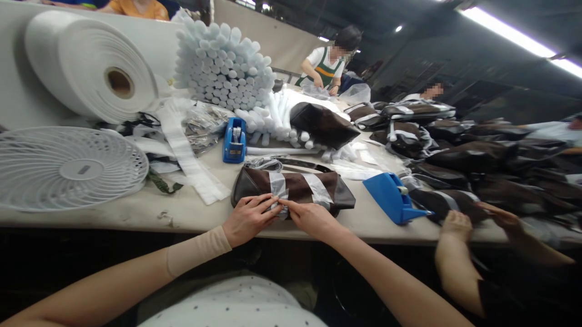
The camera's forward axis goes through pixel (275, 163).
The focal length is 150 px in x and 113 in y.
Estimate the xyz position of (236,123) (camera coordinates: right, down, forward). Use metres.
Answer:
(-0.141, -0.193, 0.525)

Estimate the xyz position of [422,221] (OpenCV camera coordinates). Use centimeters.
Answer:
(51.7, 27.1, 51.4)

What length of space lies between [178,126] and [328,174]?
489mm

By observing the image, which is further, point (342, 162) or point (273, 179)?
point (342, 162)

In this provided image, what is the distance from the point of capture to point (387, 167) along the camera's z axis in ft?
2.443

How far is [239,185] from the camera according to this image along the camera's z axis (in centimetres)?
36.8

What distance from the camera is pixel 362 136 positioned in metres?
0.944

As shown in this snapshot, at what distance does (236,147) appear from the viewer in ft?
1.445

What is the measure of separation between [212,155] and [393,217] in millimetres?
665

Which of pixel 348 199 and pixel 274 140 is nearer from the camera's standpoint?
pixel 348 199

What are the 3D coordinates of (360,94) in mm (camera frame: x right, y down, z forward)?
(913, -987, 1560)

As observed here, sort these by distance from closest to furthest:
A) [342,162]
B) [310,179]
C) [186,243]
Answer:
[186,243]
[310,179]
[342,162]

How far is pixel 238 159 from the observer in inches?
18.73

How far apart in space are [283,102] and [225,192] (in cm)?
57.8

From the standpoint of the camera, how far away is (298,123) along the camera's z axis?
0.580 meters

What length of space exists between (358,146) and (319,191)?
1.986 feet

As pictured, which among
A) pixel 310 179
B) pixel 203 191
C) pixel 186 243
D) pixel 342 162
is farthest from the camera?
pixel 342 162

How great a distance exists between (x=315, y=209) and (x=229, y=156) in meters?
0.321

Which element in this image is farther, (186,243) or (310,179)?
(310,179)

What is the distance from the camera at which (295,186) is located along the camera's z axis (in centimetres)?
39.6

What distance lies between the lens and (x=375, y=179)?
0.574 metres

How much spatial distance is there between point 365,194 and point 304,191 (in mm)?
308

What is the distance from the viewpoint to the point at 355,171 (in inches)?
24.55
